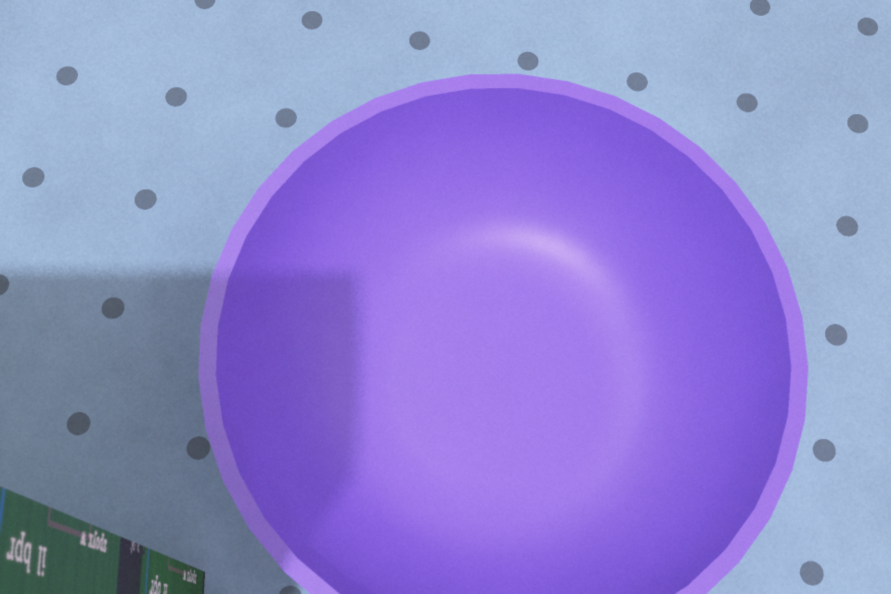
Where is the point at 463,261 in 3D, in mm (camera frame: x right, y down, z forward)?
(4, -7, 238)

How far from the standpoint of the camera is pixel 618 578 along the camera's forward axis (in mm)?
207

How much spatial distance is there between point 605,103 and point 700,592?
9.0 cm

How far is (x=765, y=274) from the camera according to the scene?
0.212m

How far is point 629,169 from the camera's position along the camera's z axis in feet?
0.744

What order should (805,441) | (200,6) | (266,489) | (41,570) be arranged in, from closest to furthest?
(41,570)
(266,489)
(805,441)
(200,6)

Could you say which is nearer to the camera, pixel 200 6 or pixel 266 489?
pixel 266 489

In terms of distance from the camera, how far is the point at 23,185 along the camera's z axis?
0.245 meters

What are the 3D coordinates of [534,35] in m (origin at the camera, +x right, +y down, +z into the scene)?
(0.020, -0.058, 0.258)

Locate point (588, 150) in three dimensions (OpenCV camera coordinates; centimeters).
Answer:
(2.8, -2.9, 22.8)

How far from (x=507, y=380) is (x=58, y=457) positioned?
8.9 centimetres

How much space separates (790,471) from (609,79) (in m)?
0.098

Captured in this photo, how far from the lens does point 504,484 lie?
22.4 cm

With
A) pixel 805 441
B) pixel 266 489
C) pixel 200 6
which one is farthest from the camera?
pixel 200 6

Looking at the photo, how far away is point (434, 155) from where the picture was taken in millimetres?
230

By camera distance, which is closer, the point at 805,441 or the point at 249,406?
the point at 249,406

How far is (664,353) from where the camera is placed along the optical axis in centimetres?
23.0

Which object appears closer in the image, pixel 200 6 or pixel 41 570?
pixel 41 570

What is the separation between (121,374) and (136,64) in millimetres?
69

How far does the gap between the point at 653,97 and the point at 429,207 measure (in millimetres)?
58

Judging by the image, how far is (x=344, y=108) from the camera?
0.252m

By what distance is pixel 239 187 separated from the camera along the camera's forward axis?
0.246m
